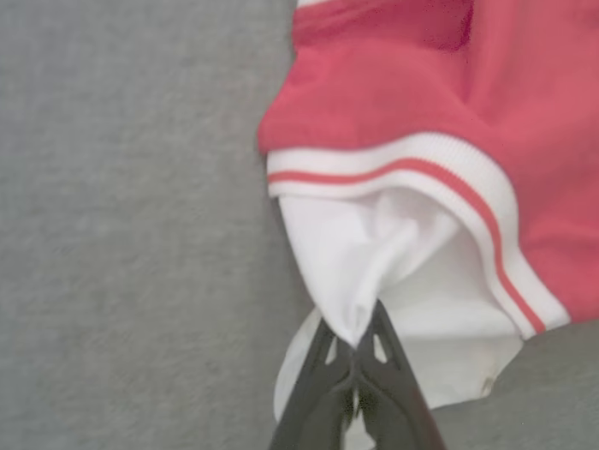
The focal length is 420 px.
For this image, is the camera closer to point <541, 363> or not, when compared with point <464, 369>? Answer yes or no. no
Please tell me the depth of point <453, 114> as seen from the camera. about 13.5 cm
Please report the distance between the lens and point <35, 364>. about 12.0 cm
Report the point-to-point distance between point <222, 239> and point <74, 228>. about 4.2 cm
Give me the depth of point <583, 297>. about 14.9 cm
